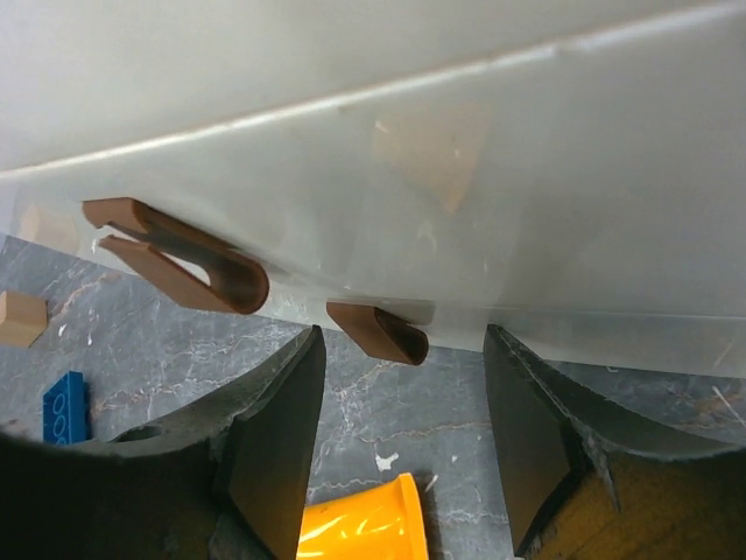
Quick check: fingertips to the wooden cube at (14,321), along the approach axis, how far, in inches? 5.3 inches.
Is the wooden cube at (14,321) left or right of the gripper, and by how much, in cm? 29.8 centimetres to the left.
